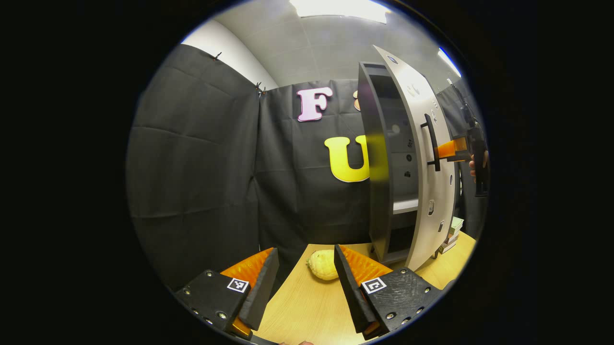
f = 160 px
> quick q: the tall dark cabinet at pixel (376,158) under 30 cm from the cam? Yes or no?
no
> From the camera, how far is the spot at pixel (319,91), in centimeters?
106.0
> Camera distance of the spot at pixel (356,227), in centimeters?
86.4
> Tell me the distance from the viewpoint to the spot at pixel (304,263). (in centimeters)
67.8
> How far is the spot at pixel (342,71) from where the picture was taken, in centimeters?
226.8
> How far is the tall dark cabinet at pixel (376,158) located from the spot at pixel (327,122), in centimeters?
56.6
